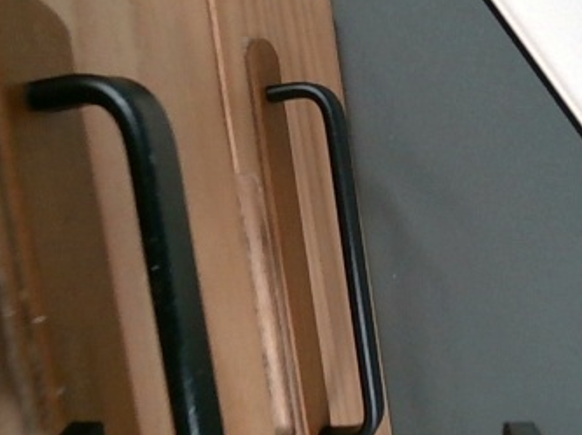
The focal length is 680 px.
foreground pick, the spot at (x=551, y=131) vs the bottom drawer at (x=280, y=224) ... The bottom drawer at (x=280, y=224).
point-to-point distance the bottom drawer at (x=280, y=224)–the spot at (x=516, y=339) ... 19.7 cm.
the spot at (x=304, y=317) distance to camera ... 31.5 cm.
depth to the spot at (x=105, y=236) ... 18.7 cm.
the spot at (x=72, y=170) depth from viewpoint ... 17.8 cm.
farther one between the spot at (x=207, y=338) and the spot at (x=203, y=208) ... The spot at (x=203, y=208).
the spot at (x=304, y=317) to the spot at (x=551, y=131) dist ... 18.8 cm.
